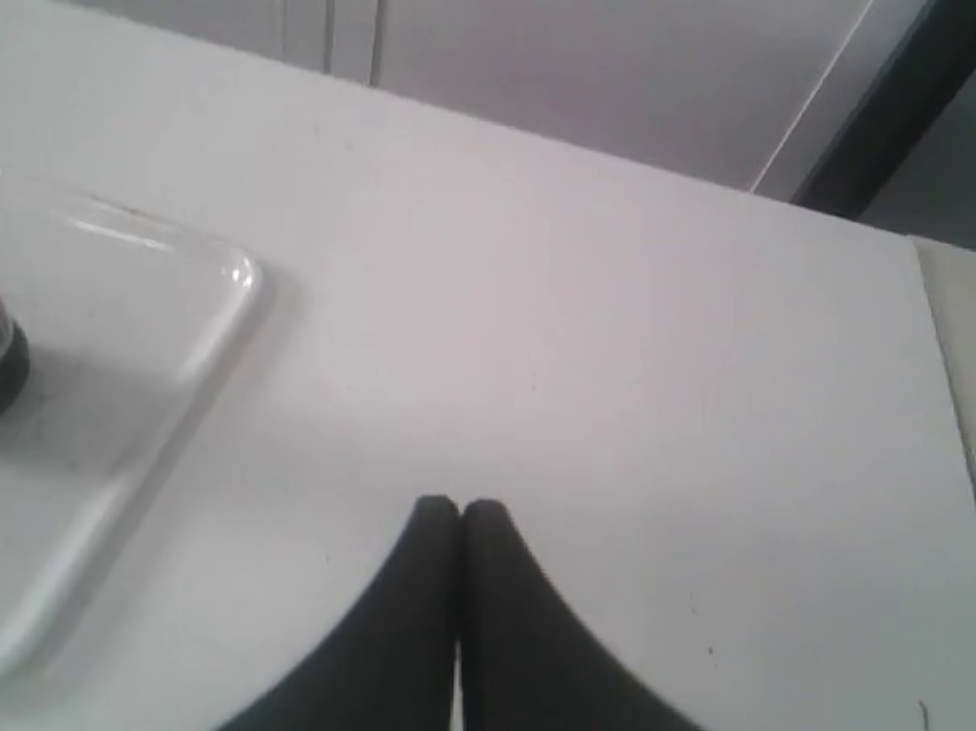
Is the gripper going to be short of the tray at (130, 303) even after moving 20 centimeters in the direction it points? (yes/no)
Yes.

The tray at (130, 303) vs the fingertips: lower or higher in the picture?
Higher.

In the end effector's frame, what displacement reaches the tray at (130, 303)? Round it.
18 centimeters left, 5 centimeters down, 32 centimeters forward.

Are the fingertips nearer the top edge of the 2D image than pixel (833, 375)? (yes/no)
No.

